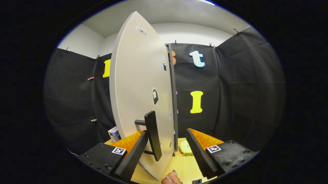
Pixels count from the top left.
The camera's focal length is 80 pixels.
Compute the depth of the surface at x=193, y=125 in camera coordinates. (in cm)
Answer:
It's roughly 96.1 cm from the lens.
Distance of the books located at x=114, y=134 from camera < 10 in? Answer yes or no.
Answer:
no
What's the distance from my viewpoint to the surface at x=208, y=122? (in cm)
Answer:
94.5 cm, roughly.
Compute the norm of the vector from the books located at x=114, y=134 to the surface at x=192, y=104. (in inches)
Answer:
~35.1 in
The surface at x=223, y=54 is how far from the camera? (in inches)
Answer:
About 28.3 in from the camera.
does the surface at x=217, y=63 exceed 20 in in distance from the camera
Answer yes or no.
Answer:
yes
